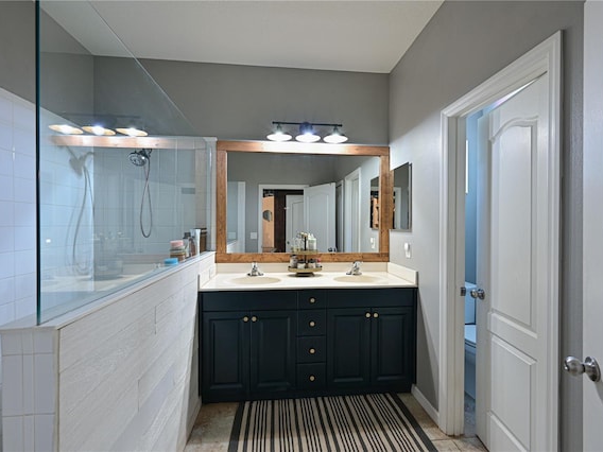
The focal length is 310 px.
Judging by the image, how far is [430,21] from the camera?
6.84 ft

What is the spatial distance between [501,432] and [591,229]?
1343 millimetres

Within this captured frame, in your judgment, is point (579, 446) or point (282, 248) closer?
point (579, 446)

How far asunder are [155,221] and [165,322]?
1.87 feet

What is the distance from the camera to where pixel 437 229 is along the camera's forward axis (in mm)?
2000

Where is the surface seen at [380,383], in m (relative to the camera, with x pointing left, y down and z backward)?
(-0.60, 1.19, -2.35)

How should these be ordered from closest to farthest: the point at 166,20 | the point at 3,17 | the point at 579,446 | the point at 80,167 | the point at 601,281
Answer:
the point at 601,281 → the point at 579,446 → the point at 80,167 → the point at 3,17 → the point at 166,20

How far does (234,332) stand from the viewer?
7.41ft

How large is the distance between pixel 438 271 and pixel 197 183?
1.92 meters

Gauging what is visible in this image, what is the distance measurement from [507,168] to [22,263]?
273 cm

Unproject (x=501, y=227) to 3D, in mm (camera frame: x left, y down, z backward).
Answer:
(-1045, 8, -1621)

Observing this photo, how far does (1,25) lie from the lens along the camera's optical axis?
1.70 meters

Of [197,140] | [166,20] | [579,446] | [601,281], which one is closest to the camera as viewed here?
[601,281]

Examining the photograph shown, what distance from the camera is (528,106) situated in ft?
4.54

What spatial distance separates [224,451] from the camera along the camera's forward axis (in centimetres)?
181

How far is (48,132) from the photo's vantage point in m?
1.03

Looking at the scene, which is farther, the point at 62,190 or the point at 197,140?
the point at 197,140

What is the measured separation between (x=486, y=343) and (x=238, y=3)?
8.31 feet

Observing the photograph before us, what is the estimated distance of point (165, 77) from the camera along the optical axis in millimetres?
2685

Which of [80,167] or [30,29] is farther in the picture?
[30,29]

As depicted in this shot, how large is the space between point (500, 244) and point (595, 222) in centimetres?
87

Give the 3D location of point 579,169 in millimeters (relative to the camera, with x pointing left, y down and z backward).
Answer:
(-934, -191, -1042)

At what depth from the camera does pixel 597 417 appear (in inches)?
31.1
